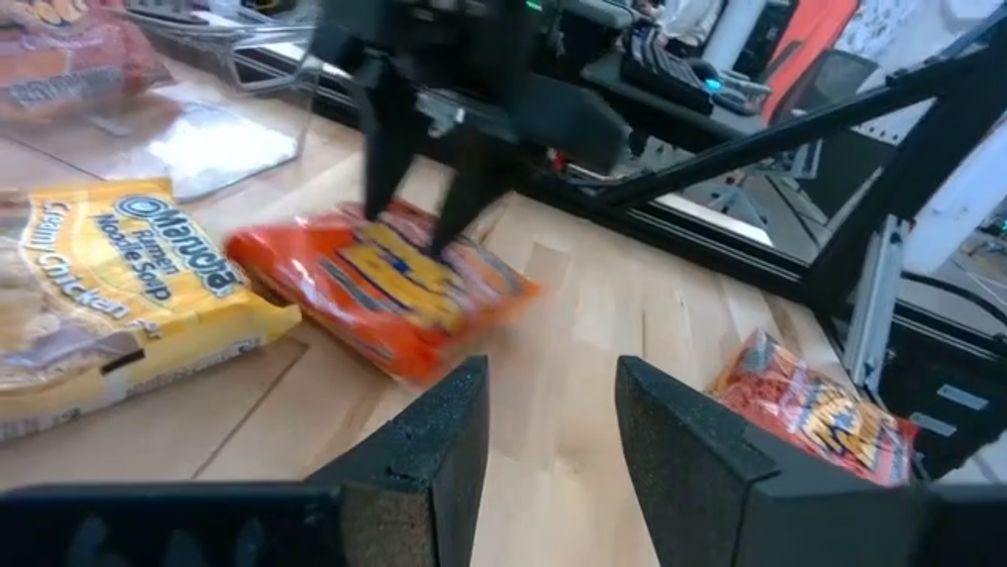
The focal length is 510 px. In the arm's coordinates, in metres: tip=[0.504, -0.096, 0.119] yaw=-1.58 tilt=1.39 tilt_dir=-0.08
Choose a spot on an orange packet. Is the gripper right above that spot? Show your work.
Orange packet: at (394, 284)
Where the gripper would land: below the picture
Offset right in the picture ≈ -0.044 m
Offset up in the picture ≈ 0.138 m
Picture right, in the arm's axes = (cos(yaw), sin(yaw)) = (cos(-1.58), sin(-1.58)) = (-0.009, -1.000)
Picture up, in the arm's axes = (-sin(yaw), cos(yaw)) = (1.000, -0.009)
Move = offset right · picture right + offset up · picture up = -0.044 · (-0.009, -1.000) + 0.138 · (1.000, -0.009) = (0.138, 0.043) m
Target = tip + move = (0.504, -0.096) + (0.138, 0.043) = (0.642, -0.053) m
Distance to move = √(0.138² + 0.043²) = 0.145 m
Lined up (within 0.02 m)? 0.145 ≥ 0.02, so no
